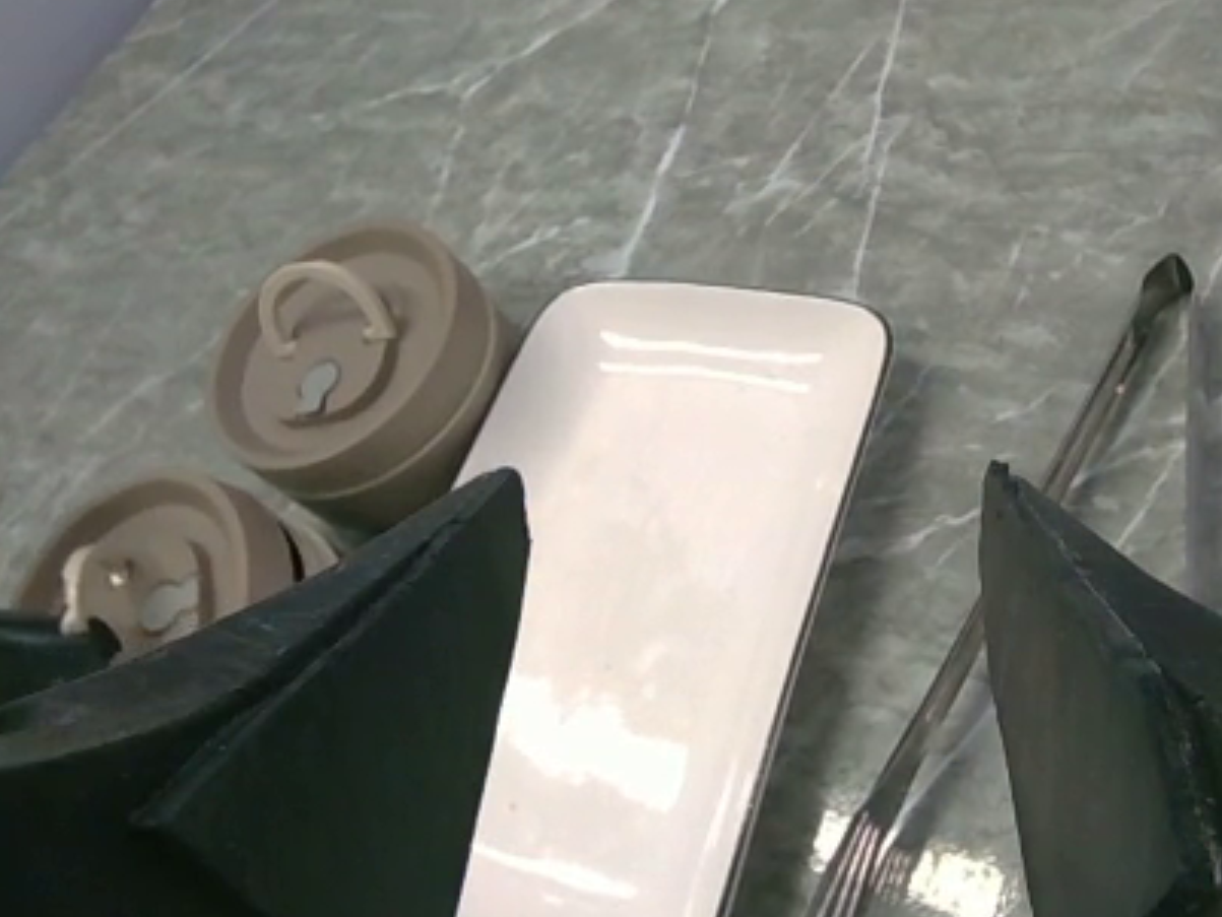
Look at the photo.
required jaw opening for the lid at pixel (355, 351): 110 millimeters
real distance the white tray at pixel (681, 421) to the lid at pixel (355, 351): 129 millimeters
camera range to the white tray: 458 millimeters
